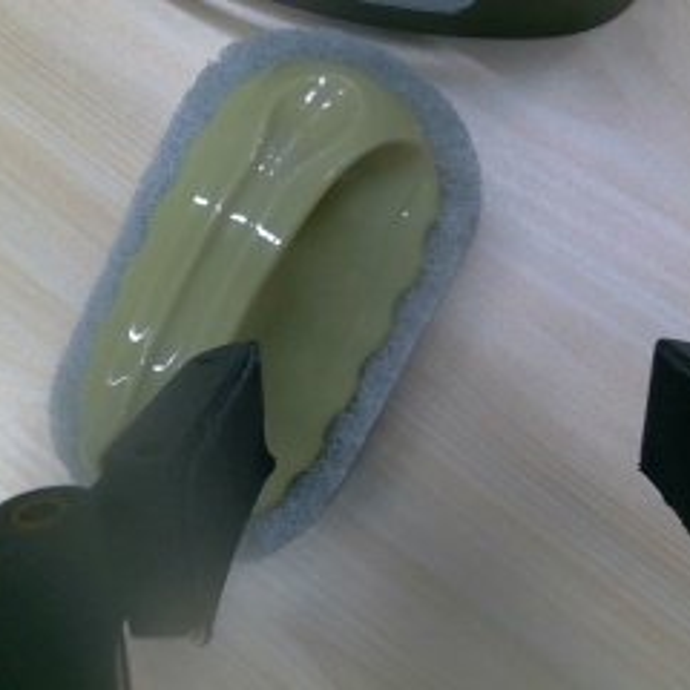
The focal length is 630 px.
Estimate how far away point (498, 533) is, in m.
0.178
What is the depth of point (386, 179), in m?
0.139
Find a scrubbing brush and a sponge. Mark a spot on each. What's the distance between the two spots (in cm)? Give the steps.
Scrubbing brush: pixel (389, 136), depth: about 12.9 cm
Sponge: pixel (271, 50), depth: about 14.9 cm
Offset across the image: about 3.9 cm
Depth offset = 14.9 - 12.9 = 2.0 cm
Straight-line distance = sqrt(offset across the image^2 + depth offset^2) = sqrt(3.9^2 + 2.0^2) = 4.4 cm
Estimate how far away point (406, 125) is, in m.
0.134
